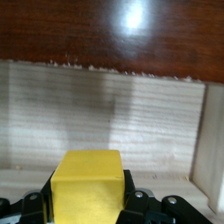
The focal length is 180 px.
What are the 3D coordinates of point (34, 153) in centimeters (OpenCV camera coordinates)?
(-9.3, 4.9, 21.1)

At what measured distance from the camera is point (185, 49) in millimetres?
126

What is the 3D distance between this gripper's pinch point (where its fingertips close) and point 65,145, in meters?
0.065

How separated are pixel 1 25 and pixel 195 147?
230mm

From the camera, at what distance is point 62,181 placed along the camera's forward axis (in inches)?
4.71

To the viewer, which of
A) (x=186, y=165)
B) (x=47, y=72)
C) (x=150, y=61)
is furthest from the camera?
(x=186, y=165)

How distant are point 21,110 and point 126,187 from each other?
149mm

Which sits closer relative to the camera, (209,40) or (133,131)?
(209,40)

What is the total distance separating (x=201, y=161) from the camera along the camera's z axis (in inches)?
8.60

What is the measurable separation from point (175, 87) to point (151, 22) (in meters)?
0.109

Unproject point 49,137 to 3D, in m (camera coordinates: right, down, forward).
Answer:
(-0.074, 0.031, 0.210)

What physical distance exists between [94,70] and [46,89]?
0.339 feet

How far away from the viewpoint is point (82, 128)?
21.2cm

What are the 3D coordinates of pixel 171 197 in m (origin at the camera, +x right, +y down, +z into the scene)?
(0.036, 0.051, 0.109)

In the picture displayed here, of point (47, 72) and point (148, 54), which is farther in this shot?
point (47, 72)

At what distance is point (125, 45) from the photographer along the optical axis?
122mm

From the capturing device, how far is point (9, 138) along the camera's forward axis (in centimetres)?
20.6

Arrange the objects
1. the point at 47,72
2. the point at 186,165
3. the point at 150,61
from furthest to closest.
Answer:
the point at 186,165 → the point at 47,72 → the point at 150,61

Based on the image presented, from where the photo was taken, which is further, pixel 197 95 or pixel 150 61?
pixel 197 95

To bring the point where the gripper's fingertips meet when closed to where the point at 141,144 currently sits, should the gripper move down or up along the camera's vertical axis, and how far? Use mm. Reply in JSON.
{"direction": "up", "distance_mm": 21}

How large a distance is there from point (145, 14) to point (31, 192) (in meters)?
0.141

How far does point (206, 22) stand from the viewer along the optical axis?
0.127m

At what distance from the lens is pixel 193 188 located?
0.719 feet

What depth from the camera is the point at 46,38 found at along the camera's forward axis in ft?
0.385

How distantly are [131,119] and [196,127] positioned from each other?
0.080m

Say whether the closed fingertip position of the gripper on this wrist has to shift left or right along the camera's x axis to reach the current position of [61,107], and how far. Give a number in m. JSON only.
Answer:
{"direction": "left", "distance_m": 0.040}

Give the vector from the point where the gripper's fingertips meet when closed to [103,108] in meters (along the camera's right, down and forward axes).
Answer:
(0.009, -0.064, 0.048)
